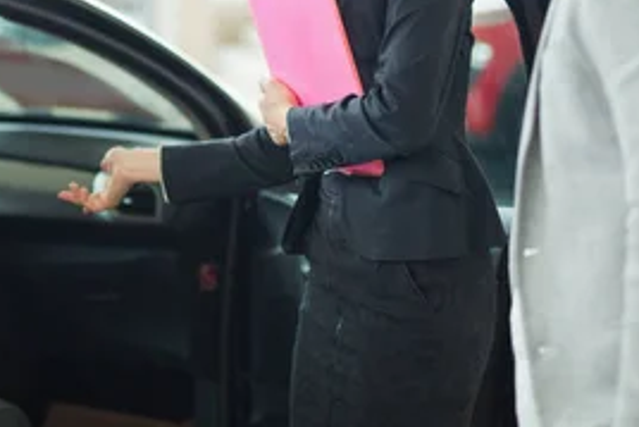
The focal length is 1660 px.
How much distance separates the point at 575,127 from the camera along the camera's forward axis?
156 centimetres

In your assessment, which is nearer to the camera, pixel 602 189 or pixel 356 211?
pixel 602 189

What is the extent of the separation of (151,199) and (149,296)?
184mm

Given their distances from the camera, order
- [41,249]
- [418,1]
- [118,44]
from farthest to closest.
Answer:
[41,249] → [118,44] → [418,1]

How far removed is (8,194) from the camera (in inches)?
123

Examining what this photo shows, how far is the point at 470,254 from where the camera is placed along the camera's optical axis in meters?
2.22

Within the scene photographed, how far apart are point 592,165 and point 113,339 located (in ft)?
5.36

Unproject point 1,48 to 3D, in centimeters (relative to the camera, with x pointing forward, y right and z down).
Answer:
(560, -108, -56)

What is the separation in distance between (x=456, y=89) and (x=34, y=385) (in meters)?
1.31

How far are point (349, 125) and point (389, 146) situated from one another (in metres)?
0.06

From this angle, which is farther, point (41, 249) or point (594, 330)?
point (41, 249)

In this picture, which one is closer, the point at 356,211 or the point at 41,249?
the point at 356,211

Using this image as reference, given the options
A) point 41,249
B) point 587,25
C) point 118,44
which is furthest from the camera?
point 41,249

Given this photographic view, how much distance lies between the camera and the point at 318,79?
2.22 metres

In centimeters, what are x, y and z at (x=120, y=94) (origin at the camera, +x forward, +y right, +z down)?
(520, -63, -37)

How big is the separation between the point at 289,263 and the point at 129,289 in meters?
0.37

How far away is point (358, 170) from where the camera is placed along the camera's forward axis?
220 cm

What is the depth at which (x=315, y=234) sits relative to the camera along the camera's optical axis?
2295mm

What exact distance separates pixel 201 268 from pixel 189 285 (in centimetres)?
5

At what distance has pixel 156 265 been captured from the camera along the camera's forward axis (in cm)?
291

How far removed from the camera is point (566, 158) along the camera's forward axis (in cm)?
158

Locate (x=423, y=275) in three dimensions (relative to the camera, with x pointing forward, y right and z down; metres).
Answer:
(2.19, 0.14, 0.08)

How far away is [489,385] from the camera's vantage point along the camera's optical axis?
2.60 m
